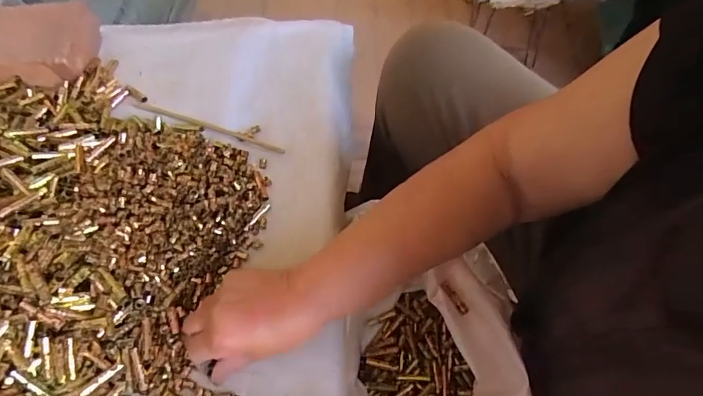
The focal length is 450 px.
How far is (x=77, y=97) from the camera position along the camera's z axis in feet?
1.910

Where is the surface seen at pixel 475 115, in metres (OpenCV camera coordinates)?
(0.156, -0.103, 0.570)

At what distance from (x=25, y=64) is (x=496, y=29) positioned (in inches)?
41.95

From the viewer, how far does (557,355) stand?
33.5 cm

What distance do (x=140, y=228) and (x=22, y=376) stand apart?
6.13 inches

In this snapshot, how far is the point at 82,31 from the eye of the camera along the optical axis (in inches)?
24.39

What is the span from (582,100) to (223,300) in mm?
323

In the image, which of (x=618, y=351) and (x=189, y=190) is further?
(x=189, y=190)

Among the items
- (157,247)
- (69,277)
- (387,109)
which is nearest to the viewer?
(69,277)

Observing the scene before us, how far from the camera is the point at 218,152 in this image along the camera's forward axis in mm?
532

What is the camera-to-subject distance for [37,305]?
0.400 metres

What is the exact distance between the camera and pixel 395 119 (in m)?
0.592

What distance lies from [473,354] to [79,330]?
1.266 ft

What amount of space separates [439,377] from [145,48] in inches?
22.79

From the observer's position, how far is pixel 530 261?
0.443m

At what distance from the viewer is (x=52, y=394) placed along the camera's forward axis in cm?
39.9

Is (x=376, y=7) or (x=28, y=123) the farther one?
(x=376, y=7)

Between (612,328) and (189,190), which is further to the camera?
(189,190)

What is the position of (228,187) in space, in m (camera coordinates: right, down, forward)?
(-0.133, -0.011, 0.494)

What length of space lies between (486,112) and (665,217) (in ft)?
1.100

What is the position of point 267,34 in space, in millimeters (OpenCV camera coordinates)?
(-113, -220, 609)

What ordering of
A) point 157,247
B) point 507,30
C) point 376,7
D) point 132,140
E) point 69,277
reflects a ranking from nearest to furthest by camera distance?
1. point 69,277
2. point 157,247
3. point 132,140
4. point 507,30
5. point 376,7

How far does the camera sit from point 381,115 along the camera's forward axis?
59.3 cm
